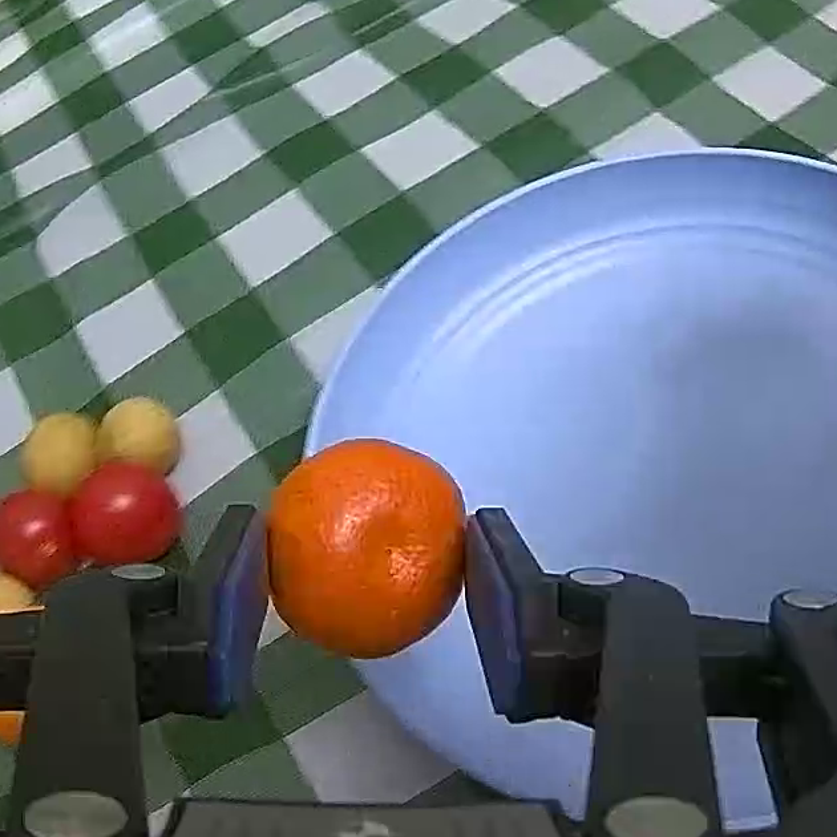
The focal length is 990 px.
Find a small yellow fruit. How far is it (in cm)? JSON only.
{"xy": [136, 433], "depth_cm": 29.6}
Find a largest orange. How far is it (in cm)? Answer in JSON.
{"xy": [366, 529], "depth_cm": 15.2}
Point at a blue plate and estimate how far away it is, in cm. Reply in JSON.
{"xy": [727, 372], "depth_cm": 26.9}
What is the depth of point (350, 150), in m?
0.378
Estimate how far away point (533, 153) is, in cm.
35.1
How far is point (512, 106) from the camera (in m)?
0.372
